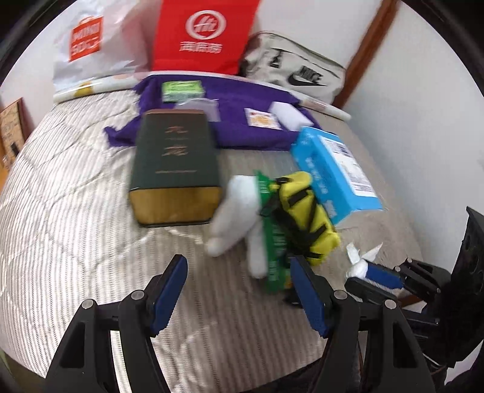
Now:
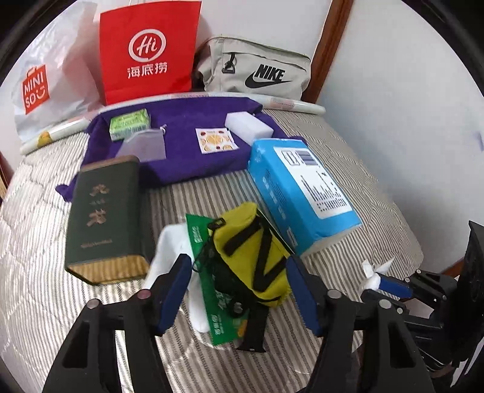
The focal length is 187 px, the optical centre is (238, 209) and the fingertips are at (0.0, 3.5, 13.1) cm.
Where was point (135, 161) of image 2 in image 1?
[206, 116]
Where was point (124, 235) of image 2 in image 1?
[210, 168]
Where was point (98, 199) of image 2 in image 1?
[174, 137]
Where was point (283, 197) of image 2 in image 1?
[328, 174]
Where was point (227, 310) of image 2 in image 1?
[281, 260]
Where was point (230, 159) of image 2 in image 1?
[278, 138]
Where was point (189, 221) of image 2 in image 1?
[258, 175]
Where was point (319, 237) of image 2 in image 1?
[356, 209]
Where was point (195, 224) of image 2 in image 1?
[260, 179]
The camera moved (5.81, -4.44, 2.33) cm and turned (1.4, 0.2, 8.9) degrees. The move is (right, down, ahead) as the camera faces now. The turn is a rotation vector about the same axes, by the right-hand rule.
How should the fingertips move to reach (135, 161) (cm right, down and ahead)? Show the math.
In image 1: (206, 116)
Lens distortion: too large to triangulate
Depth by eye ≈ 17.3 cm
Right of the camera ≈ -11.1 cm
Down from the camera ≈ -5.2 cm
Offset = (right, down, depth) - fingertips = (-11.1, -5.2, 17.3) - (0.0, 3.5, 13.1) = (-11.1, -8.7, 4.2) cm
Is that point where the fingertips would close? no
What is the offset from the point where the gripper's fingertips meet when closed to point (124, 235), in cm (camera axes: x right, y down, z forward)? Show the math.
In image 1: (210, 168)
Lens distortion: too large to triangulate
Depth by eye ≈ 12.3 cm
Right of the camera ≈ -8.8 cm
Down from the camera ≈ 2.0 cm
Offset = (right, down, depth) - fingertips = (-8.8, 2.0, 12.3) - (0.0, 3.5, 13.1) = (-8.8, -1.5, -0.8) cm
Is that point where the fingertips would close? no
